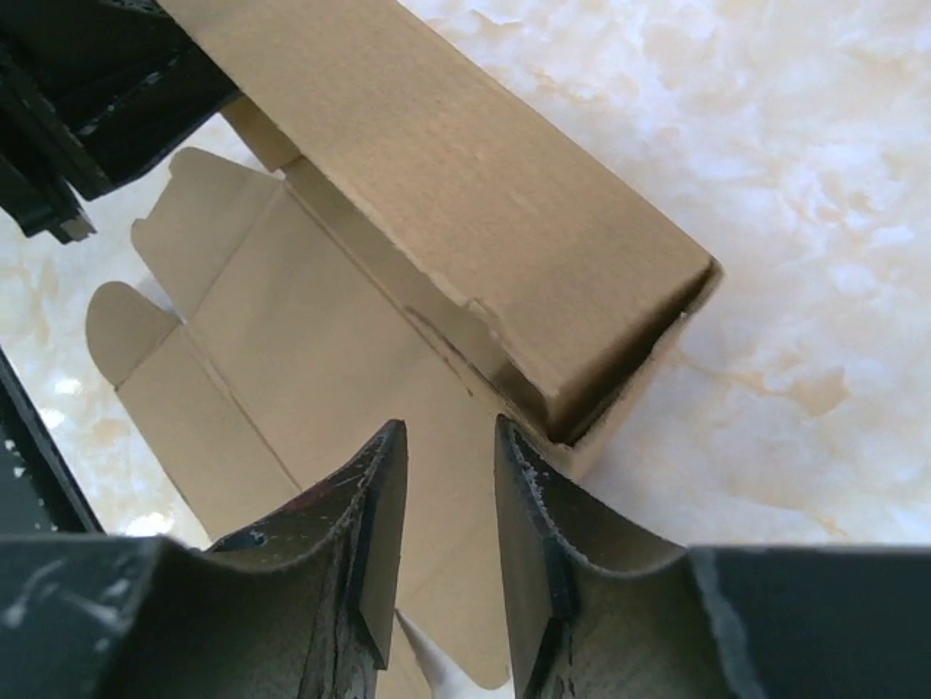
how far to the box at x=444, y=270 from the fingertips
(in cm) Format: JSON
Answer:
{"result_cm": 4.6}
